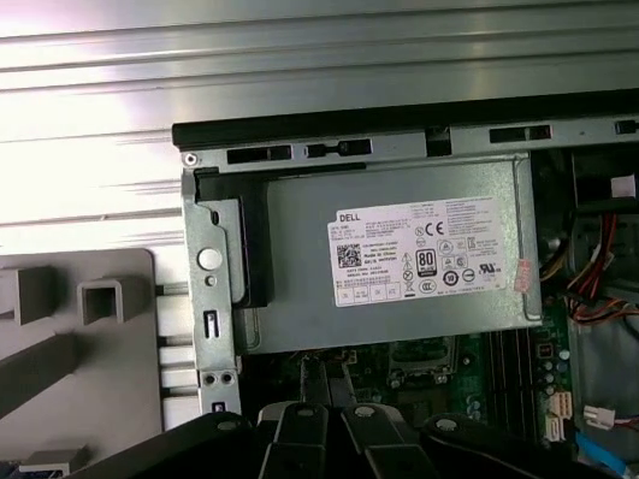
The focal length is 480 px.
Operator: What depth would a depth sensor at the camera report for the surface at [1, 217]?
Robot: 357 millimetres
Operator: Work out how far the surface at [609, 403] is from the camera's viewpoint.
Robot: 387 millimetres
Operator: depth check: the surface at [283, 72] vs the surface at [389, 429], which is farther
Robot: The surface at [283, 72]
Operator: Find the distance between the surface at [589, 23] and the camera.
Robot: 370 millimetres
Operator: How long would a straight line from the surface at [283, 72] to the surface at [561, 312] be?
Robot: 281 millimetres
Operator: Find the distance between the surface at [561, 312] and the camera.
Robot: 369 millimetres
